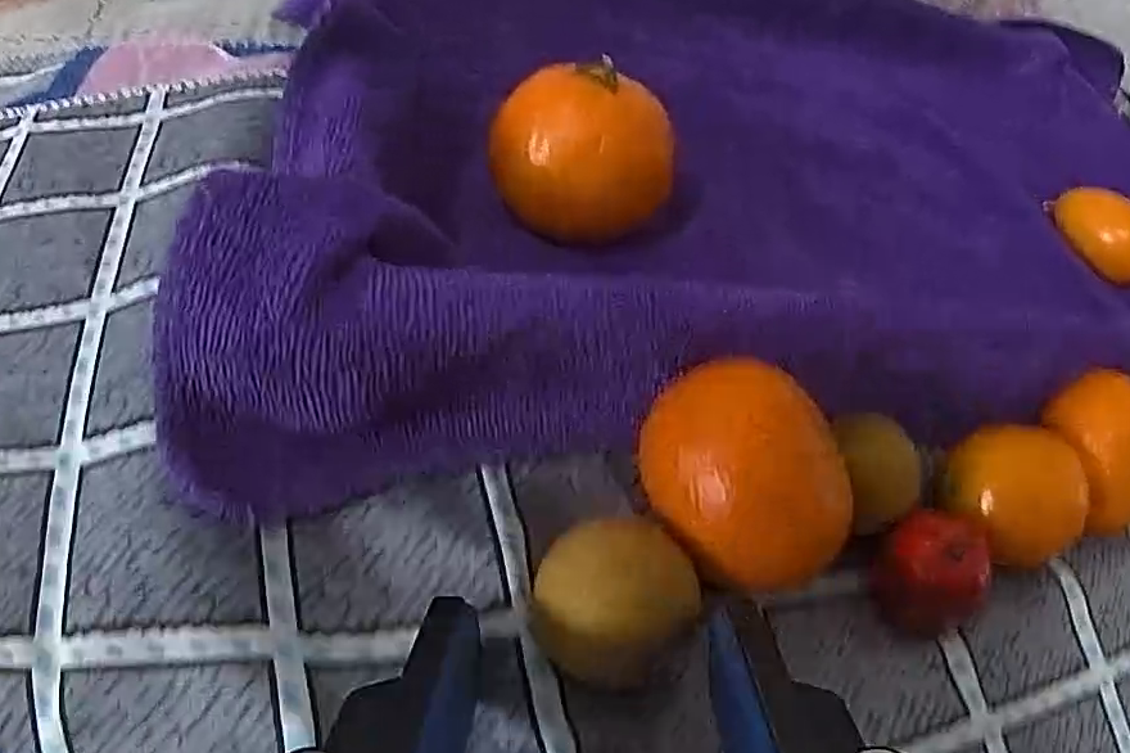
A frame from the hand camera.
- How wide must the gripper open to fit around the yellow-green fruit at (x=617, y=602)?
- 26 mm
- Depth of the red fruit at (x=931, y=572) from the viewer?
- 135 mm
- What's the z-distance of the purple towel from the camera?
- 220 mm
